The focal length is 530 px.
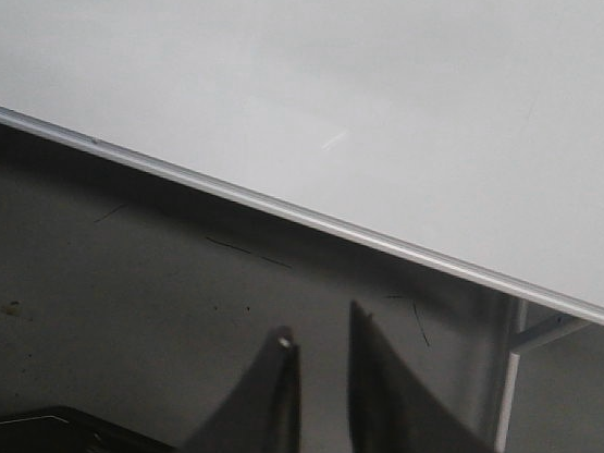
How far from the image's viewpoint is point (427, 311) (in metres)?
1.163

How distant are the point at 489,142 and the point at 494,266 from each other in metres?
0.117

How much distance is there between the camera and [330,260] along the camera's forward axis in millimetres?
1198

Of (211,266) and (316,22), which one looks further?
(211,266)

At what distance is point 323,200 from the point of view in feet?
1.551

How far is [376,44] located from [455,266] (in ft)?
0.669

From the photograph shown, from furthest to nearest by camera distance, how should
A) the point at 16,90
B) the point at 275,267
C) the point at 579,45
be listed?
the point at 275,267 > the point at 16,90 > the point at 579,45

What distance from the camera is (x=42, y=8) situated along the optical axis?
1.448 feet

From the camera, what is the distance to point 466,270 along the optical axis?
0.469 m

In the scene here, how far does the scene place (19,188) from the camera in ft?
4.028

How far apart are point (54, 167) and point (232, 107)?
0.956 m

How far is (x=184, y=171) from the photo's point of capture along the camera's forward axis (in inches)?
19.52

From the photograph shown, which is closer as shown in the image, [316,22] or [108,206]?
[316,22]

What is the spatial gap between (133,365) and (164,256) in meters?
0.234

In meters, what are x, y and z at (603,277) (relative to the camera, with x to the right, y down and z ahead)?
(0.251, 0.042, 0.444)

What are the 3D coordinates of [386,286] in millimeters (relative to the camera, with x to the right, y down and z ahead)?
(188, 133, 1181)

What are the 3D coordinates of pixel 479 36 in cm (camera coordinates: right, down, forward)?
(12.2, -13.1, 36.6)

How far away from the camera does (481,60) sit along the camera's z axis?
374 mm

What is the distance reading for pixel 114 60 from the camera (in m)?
0.451

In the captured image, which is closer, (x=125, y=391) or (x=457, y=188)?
(x=457, y=188)

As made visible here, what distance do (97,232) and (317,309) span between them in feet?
1.678

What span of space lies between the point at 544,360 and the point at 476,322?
0.151 metres

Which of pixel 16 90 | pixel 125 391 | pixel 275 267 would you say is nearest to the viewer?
pixel 16 90
